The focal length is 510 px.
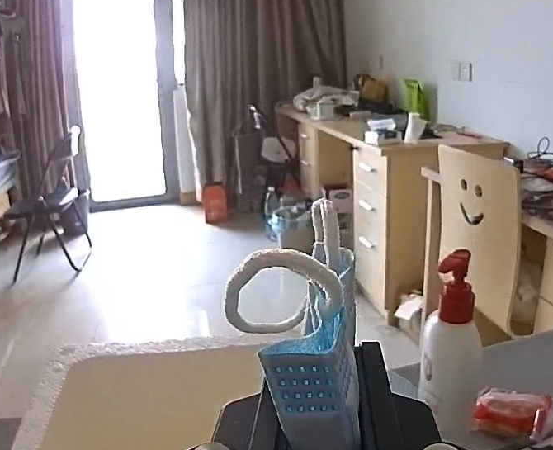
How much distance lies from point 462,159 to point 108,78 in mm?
3018

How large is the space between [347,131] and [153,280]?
123.2cm

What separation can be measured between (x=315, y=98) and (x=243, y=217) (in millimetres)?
957

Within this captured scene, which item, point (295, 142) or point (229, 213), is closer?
point (295, 142)

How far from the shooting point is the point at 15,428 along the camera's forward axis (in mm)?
455

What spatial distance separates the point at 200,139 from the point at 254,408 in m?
3.641

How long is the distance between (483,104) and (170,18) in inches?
96.13

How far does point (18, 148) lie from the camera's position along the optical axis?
3.265 meters

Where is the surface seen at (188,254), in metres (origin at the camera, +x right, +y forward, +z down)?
(-0.503, 2.879, 0.169)

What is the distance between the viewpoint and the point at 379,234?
1987 millimetres

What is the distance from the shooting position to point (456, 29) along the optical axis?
2.158 meters

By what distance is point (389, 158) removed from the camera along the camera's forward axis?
5.913ft

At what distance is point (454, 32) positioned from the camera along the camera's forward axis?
217.8 cm

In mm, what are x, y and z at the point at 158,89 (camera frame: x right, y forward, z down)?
(-890, 3623, -998)

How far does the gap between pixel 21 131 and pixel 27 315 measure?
1.630m

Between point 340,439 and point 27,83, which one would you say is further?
point 27,83

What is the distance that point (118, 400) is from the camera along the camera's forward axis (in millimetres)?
306

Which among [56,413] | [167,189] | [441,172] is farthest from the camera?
[167,189]

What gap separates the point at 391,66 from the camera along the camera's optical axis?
292.3 cm

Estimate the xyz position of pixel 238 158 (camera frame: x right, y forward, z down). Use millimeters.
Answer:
(-254, 3316, -430)

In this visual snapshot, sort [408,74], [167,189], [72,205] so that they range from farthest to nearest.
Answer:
1. [167,189]
2. [72,205]
3. [408,74]

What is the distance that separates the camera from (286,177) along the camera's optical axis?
10.432 ft

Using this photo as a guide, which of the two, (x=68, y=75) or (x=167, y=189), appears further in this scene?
(x=167, y=189)
